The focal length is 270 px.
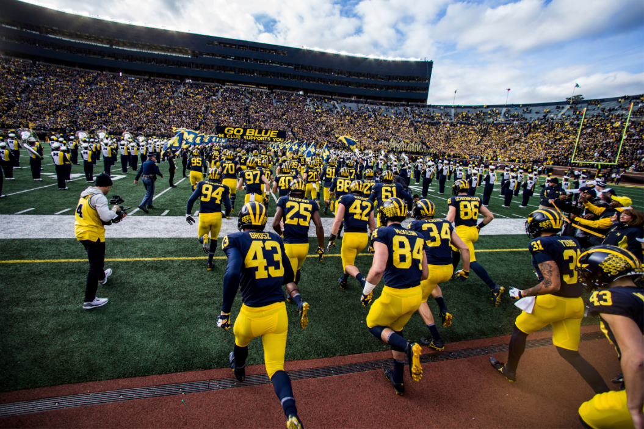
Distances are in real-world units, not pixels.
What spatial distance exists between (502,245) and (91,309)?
1137 cm

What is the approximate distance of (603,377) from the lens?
397cm

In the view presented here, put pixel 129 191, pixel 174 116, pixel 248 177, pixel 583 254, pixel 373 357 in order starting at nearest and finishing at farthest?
pixel 583 254
pixel 373 357
pixel 248 177
pixel 129 191
pixel 174 116

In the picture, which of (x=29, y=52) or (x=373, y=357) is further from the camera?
(x=29, y=52)

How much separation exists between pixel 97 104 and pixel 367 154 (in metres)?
47.2

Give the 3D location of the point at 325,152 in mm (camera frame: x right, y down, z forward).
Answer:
(233, -4757, 20547)

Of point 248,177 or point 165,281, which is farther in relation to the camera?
point 248,177

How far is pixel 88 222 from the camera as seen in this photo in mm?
4703

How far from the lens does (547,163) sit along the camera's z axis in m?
39.1

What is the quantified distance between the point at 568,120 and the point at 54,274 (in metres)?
70.3

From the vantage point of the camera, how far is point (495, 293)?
430 centimetres

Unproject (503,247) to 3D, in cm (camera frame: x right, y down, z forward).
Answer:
(622, 113, 923)

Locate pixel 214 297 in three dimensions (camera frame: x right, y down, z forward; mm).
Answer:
(-2158, 1668, 5402)

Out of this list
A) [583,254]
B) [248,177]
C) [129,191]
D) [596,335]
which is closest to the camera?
[583,254]

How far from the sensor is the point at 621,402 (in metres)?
2.16

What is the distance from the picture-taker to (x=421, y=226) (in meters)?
4.46

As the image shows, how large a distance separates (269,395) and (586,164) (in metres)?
51.7

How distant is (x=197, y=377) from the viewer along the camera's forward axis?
3.56m

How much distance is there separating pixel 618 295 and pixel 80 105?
61.1 meters

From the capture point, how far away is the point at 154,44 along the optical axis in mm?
56188

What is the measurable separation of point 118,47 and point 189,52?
13.4m

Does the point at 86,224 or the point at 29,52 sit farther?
the point at 29,52

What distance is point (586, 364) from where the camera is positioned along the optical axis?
3166mm
